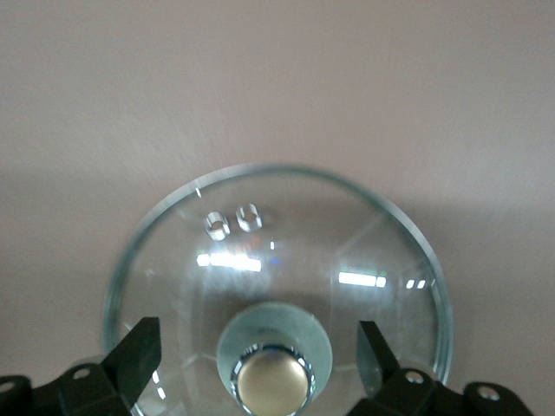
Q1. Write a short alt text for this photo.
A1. A clear glass lid with a metallic knob sits on a plain pale surface between two black gripper fingers.

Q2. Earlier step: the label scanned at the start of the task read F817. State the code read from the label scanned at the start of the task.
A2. The label scanned at the start of the task read F817.

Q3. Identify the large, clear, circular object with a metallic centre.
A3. A glass lid

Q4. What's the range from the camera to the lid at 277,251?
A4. about 0.231 m

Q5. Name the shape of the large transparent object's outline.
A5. Round

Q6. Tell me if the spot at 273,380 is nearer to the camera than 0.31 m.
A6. yes

